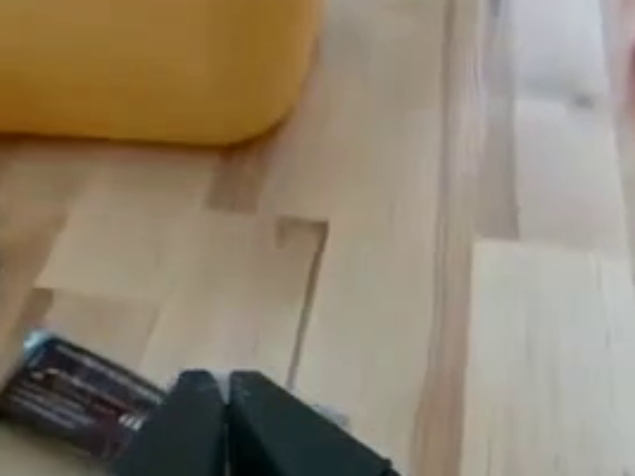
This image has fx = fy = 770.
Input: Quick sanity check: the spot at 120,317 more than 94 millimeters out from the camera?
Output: Yes.
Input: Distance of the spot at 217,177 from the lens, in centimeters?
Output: Approximately 27.0 centimeters.
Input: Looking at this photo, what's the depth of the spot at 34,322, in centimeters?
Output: Its depth is about 22.3 centimeters.
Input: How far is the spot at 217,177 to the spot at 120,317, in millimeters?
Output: Roughly 67 millimeters.
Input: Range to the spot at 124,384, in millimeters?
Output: Depth: 199 millimeters.
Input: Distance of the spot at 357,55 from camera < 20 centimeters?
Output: No.
